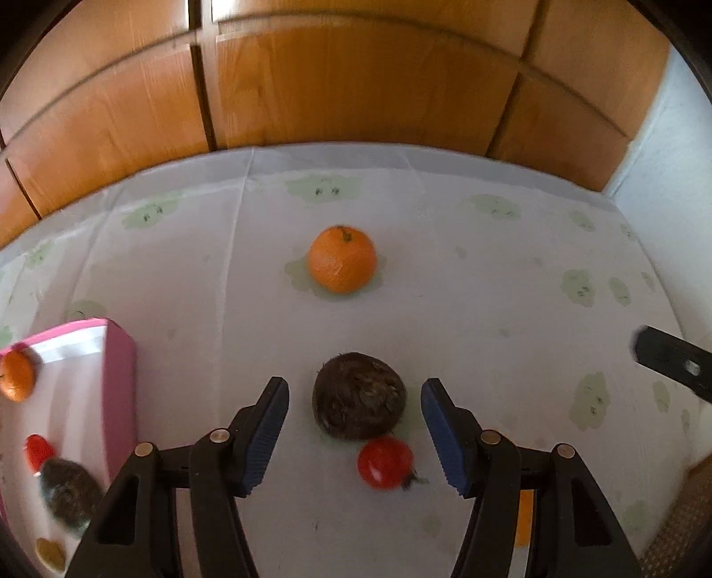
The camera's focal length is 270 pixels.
In this image, the depth of the dark fruit @ <359, 396> is roughly 117 millimetres.
From the lens, the tomato @ <384, 458> is about 106 millimetres away.
